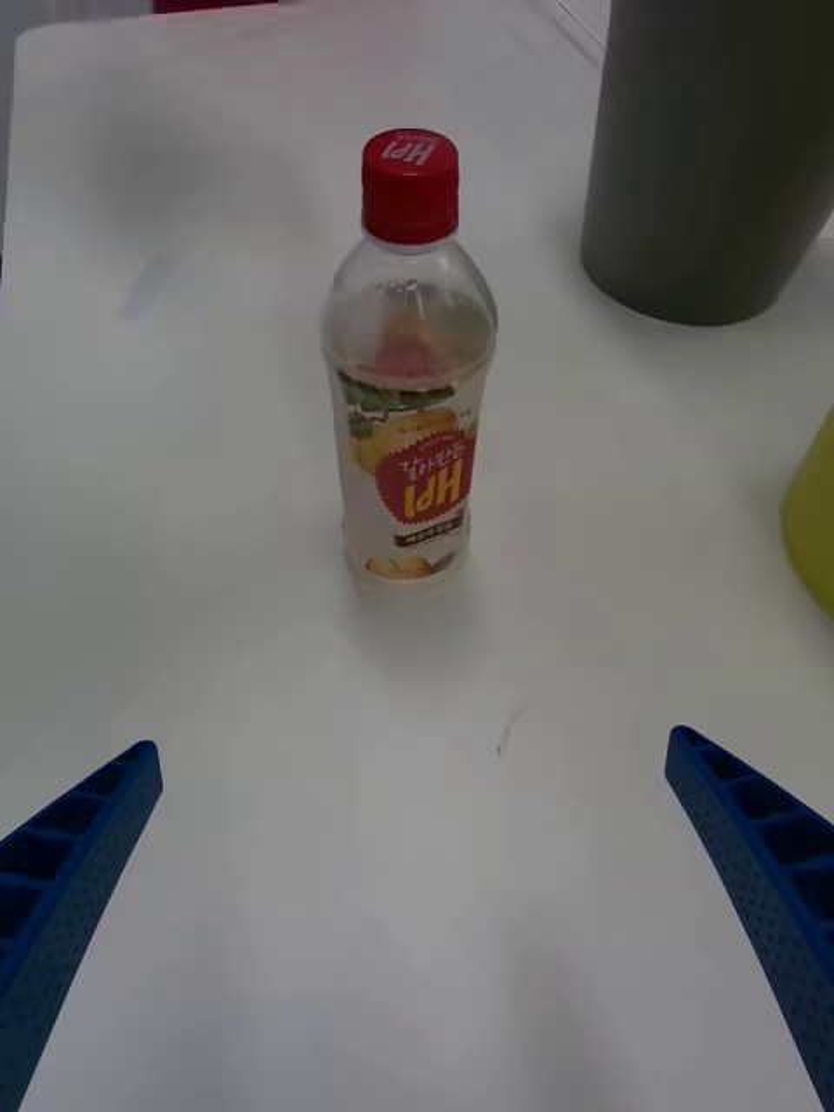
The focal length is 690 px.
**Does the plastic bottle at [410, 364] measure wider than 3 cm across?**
Yes.

